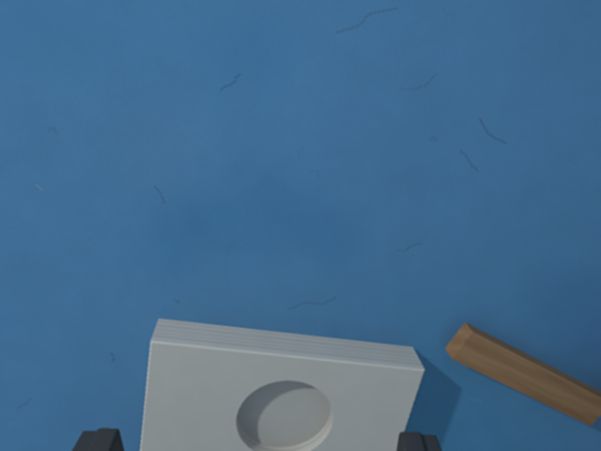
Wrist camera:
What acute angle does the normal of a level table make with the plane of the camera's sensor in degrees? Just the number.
69
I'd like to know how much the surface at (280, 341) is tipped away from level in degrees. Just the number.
90
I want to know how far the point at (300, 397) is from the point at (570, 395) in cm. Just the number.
12
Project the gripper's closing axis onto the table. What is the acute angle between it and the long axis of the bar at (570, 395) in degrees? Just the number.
30
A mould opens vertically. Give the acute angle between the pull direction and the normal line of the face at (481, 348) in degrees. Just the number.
0
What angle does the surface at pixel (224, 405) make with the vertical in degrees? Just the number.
90
